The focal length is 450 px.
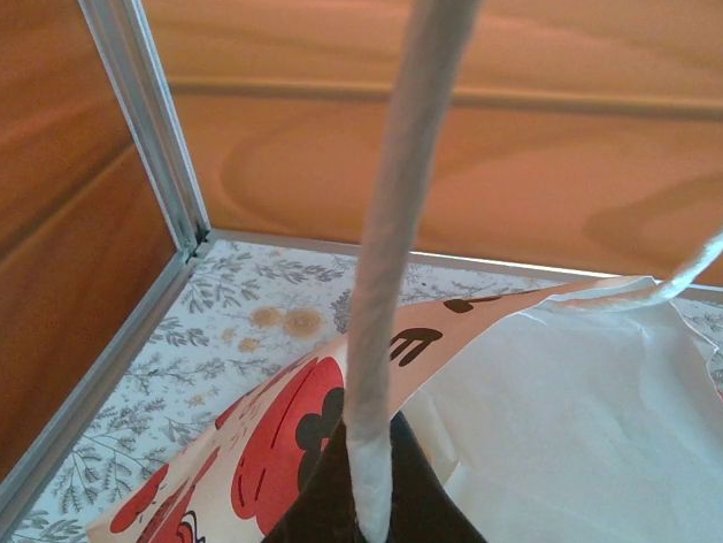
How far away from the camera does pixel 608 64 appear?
0.39m

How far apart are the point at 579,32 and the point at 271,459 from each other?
1.396ft

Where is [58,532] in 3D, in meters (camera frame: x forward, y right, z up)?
(0.327, -0.223, -0.192)

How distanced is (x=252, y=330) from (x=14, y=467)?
0.23 meters

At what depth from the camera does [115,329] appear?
0.51 m

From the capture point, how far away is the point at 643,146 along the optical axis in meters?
0.43

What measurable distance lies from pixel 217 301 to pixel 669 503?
42.5 cm

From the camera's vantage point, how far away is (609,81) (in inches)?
15.77

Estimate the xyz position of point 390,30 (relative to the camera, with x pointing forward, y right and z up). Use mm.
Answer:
(409, 26, 221)

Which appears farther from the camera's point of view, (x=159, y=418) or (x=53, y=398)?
(x=53, y=398)

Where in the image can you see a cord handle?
[391, 251]

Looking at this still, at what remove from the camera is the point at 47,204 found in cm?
40.4

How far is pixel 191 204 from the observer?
1.922 ft

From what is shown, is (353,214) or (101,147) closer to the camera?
(101,147)

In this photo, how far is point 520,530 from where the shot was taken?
7.30 inches

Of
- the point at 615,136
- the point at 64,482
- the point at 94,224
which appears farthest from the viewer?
the point at 94,224

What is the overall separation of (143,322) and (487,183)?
408mm

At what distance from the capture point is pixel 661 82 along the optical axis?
39.3cm
